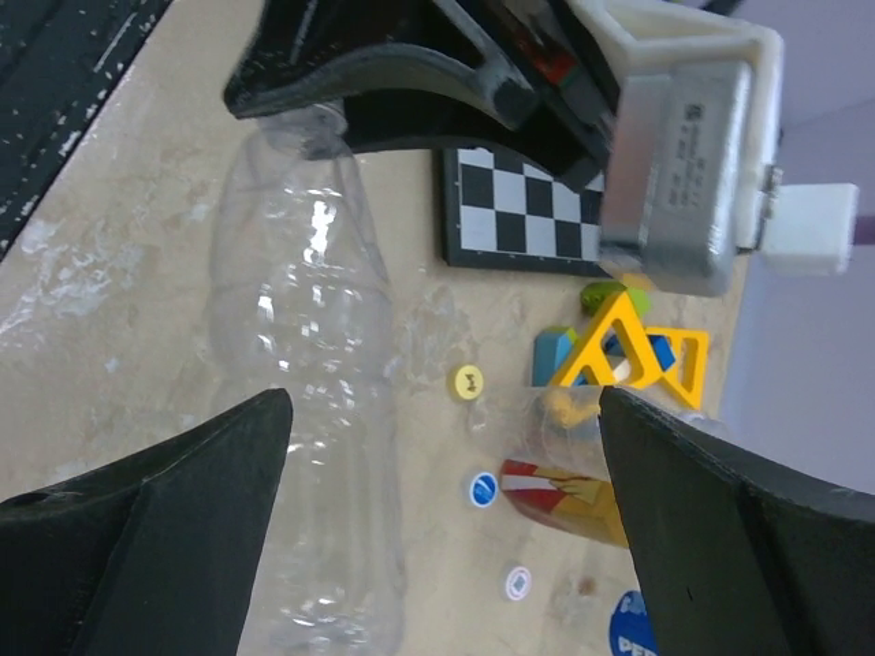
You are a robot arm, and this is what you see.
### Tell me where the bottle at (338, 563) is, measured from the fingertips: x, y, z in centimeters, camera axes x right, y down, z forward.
-7.9, 14.8, 24.0

